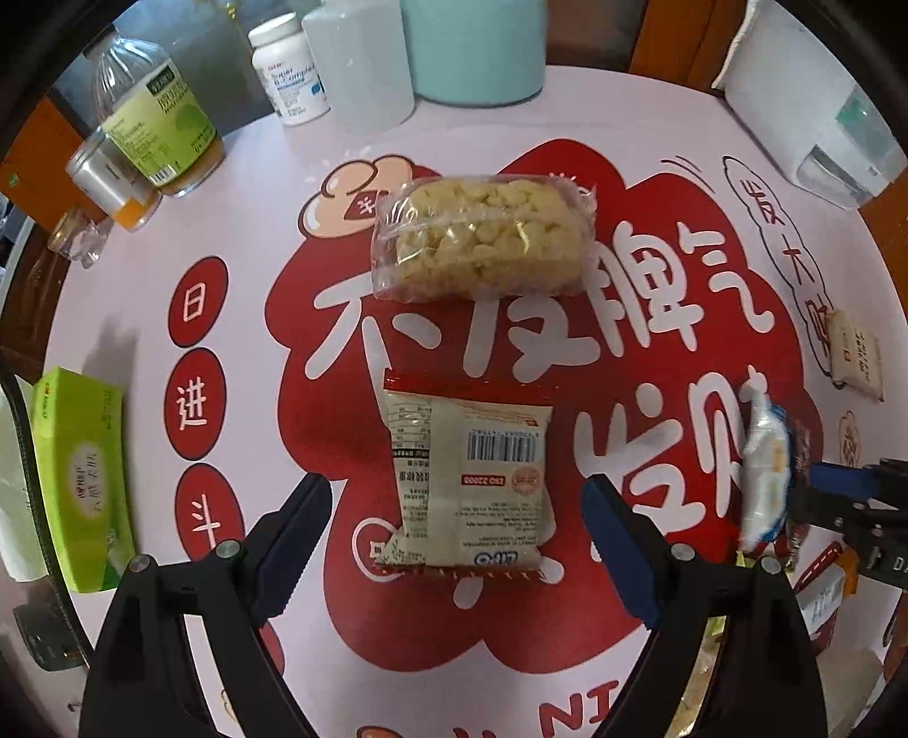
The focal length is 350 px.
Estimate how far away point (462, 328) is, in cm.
15.9
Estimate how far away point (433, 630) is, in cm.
12.8
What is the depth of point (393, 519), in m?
0.141
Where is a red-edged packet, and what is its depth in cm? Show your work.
Pixel: (468, 452)
Endpoints: (394, 472), (544, 479)
Apparent size = sqrt((544 - 394)^2 + (479 - 472)^2) = 150 px
Physical size: about 5.7 cm
Depth = focal length * physical size / apparent size = 350 * 5.7 / 150 = 13.3 cm
